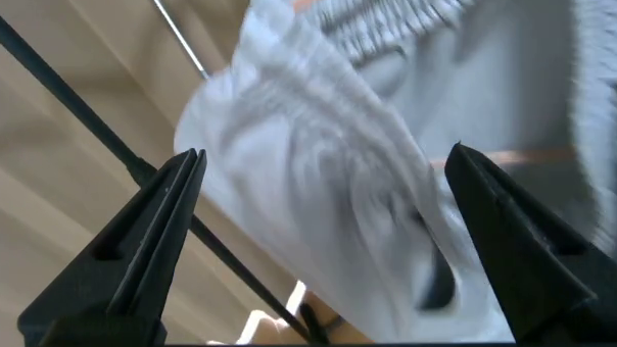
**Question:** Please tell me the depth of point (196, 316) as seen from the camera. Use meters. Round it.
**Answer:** 0.92 m from the camera.

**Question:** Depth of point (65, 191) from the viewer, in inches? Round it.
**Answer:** 24 in from the camera.

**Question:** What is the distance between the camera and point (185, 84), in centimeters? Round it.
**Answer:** Estimated at 59 cm.

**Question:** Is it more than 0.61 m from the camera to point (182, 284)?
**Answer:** yes

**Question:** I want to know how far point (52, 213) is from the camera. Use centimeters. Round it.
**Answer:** Point (52, 213) sits about 61 cm away.

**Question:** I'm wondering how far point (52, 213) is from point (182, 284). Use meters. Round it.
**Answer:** Around 0.35 m.

